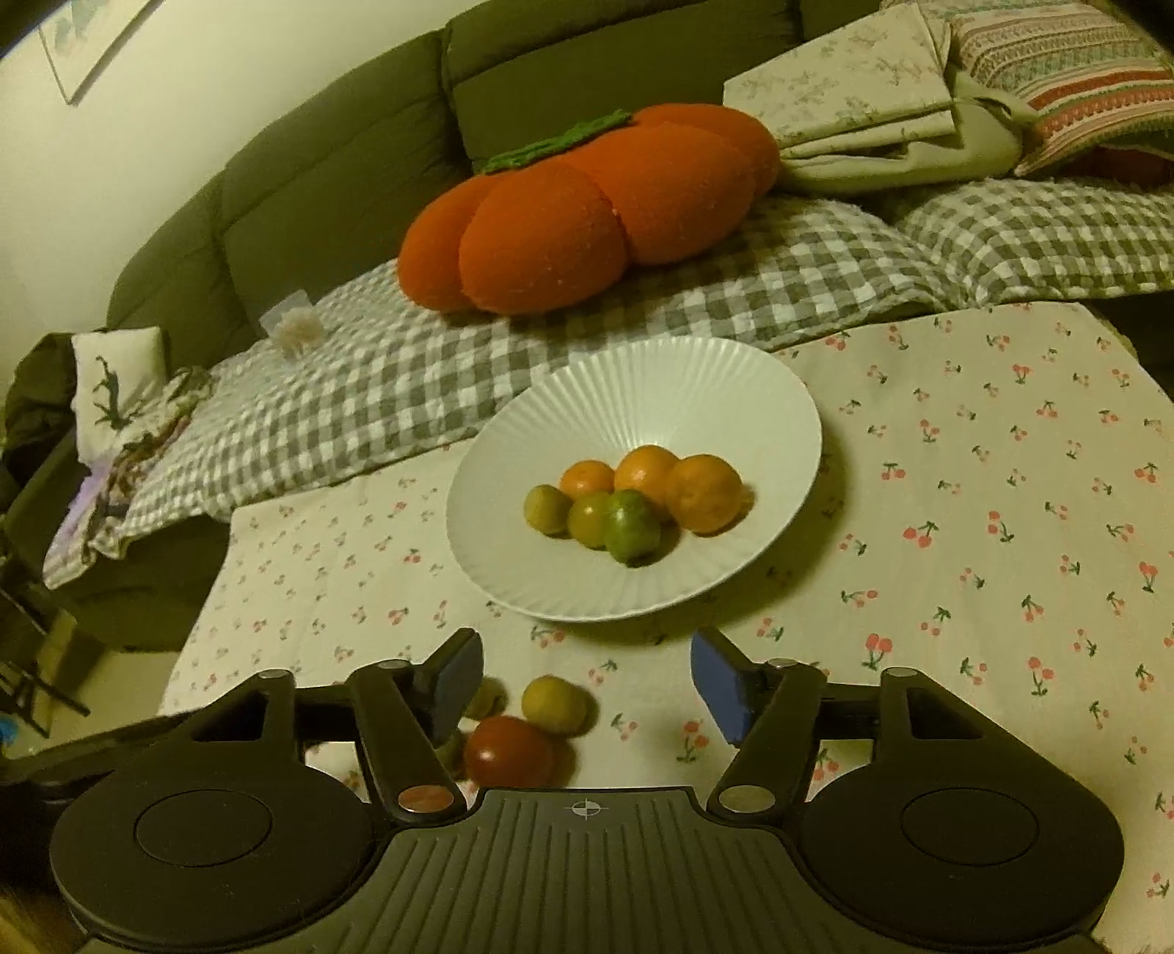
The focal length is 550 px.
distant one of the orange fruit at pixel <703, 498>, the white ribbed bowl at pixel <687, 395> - The white ribbed bowl.
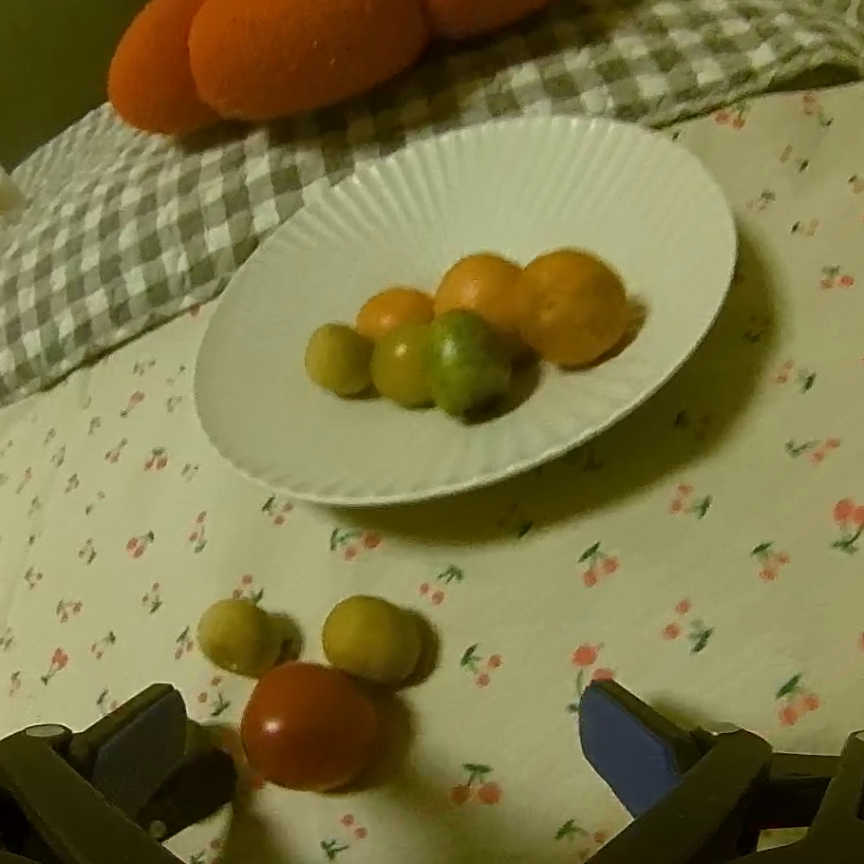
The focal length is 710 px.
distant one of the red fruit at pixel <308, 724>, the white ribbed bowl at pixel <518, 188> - The white ribbed bowl.
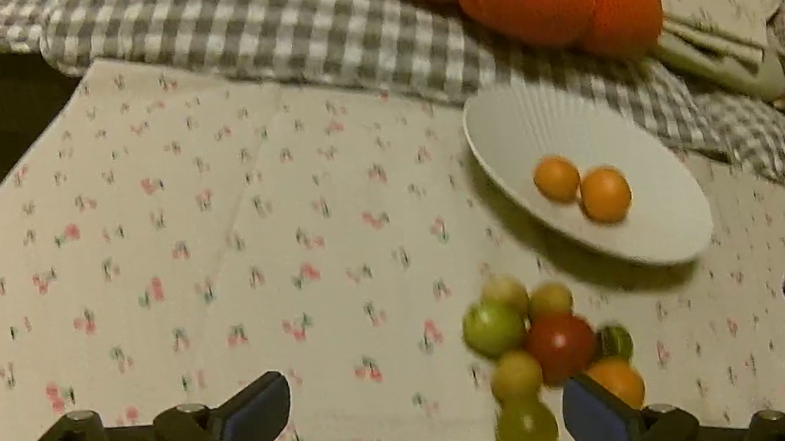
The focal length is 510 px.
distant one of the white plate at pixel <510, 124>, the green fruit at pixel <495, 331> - The white plate.
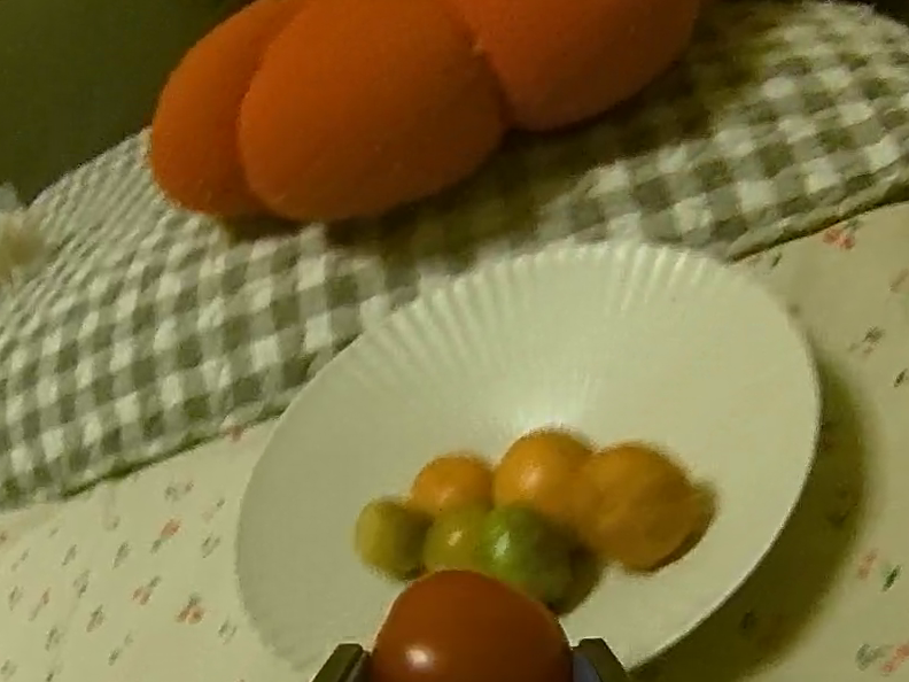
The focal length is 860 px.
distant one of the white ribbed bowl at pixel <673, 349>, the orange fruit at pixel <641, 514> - The white ribbed bowl.
